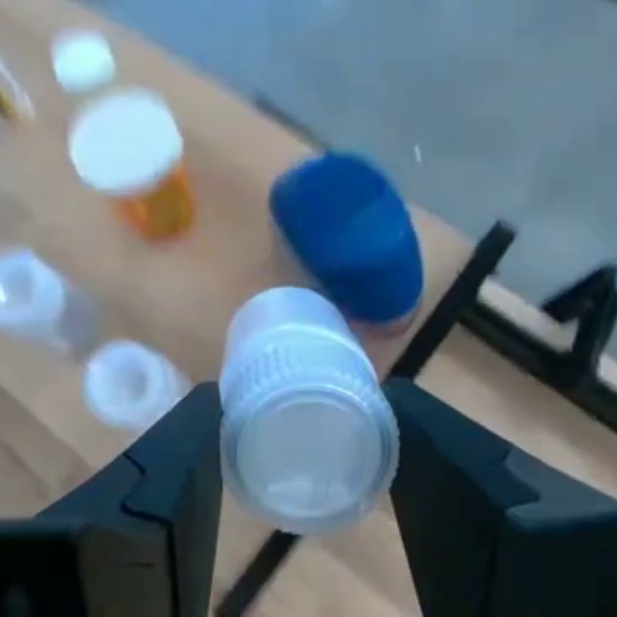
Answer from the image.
If this photo were flipped upside down, would the ribbed cap at (302,371) appear below the blue bottle at (348,232)?
Answer:
no
If a depth map placed the ribbed cap at (302,371) at the distance where the blue bottle at (348,232) really is, would the mapped distance for the ribbed cap at (302,371) be too high or too low?
Answer:
too high
To touch the white medicine bottle at (304,420), would the camera have to travel farther than the blue bottle at (348,232) is from it?
Answer:
no
